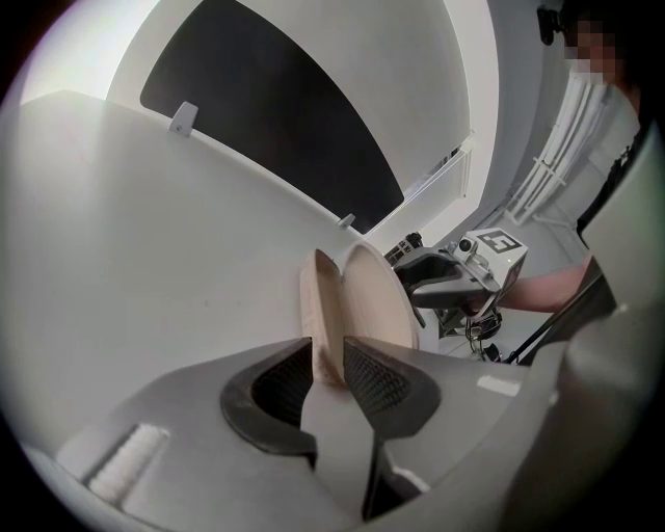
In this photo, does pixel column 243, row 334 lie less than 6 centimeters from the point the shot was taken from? no
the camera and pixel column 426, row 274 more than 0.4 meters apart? no
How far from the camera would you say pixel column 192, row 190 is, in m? about 0.141 meters
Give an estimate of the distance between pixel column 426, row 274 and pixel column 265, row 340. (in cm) about 21.0 centimeters
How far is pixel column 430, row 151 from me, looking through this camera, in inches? about 27.0 inches
